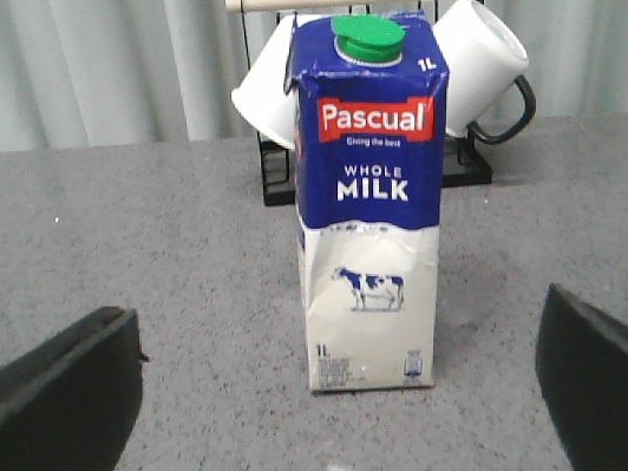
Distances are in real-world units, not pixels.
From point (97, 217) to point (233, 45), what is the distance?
25.8cm

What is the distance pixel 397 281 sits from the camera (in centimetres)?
30.4

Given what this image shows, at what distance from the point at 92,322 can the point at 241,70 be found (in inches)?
24.88

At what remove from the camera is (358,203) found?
28.7cm

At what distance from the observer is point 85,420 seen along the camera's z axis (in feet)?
0.272

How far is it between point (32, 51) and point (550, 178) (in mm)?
574

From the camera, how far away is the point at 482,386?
345mm

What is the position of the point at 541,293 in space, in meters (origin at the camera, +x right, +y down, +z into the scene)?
(0.164, 0.042, 0.416)

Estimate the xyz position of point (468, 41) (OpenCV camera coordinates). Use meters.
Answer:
(0.125, -0.157, 0.461)

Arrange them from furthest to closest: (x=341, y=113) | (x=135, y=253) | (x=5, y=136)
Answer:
(x=5, y=136), (x=135, y=253), (x=341, y=113)

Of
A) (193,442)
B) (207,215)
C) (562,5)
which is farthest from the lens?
(562,5)

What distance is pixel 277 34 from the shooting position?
0.473 m

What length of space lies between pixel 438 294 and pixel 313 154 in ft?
0.637

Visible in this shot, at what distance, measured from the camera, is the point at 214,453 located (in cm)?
32.0

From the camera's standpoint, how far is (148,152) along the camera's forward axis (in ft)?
2.224

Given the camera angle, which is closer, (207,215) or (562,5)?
(207,215)

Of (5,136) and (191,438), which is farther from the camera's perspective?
(5,136)

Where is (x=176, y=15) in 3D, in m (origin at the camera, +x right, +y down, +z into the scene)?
(-0.149, -0.238, 0.626)

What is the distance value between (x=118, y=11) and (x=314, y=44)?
446 millimetres

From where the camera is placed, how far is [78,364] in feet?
0.266

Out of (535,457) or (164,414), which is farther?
(164,414)

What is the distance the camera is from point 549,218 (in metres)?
0.501

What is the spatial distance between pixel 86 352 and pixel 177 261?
0.406 m
